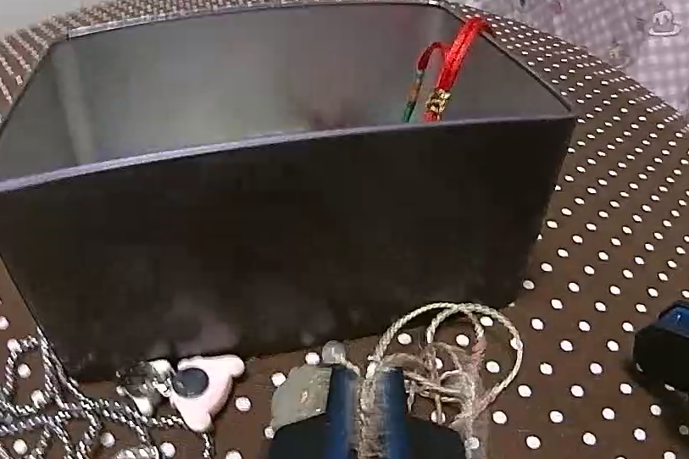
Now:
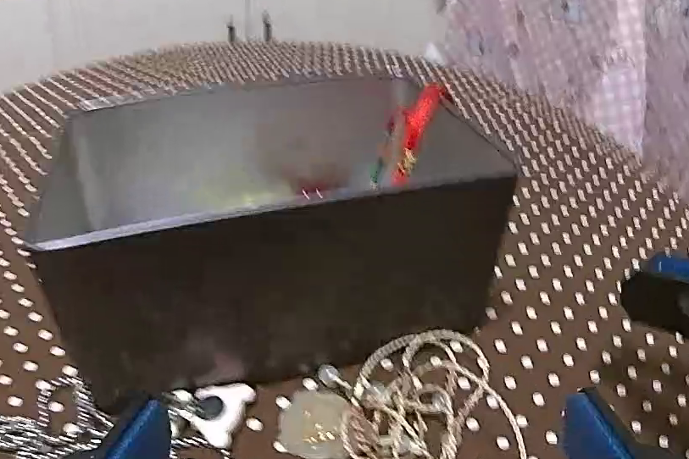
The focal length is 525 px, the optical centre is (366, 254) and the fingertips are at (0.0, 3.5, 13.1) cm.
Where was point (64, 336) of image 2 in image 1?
[22, 298]
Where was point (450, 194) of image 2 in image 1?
[489, 136]
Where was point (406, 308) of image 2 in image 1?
[430, 274]
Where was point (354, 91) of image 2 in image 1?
[383, 20]
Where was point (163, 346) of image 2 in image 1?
[140, 307]
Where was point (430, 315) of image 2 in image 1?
[459, 284]
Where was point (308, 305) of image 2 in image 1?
[315, 265]
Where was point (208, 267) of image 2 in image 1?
[197, 214]
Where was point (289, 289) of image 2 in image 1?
[290, 248]
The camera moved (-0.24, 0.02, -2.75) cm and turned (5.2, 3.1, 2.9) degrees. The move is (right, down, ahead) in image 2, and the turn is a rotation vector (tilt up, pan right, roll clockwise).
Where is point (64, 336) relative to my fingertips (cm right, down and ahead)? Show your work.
Match in image 1: (22, 298)
Lens distortion: too large to triangulate
Depth ~ 12.4 cm
Right of the camera ~ -8.2 cm
Down from the camera ~ 2.2 cm
Offset = (right, down, depth) - fingertips = (-8.2, 2.2, 12.4) - (0.0, 3.5, 13.1) = (-8.2, -1.3, -0.7) cm
Between the fingers? no
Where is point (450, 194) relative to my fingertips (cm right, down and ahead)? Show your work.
Match in image 1: (489, 136)
Lens distortion: too large to triangulate
Depth ~ 14.3 cm
Right of the camera = (x - centre x) * depth / focal length = (450 - 366) * 14.3 / 525 = 2.3 cm
Down from the camera = (y - centre y) * depth / focal length = (194 - 254) * 14.3 / 525 = -1.6 cm
Offset = (right, down, depth) - fingertips = (2.3, -1.6, 14.3) - (0.0, 3.5, 13.1) = (2.3, -5.1, 1.2) cm
Between the fingers? no
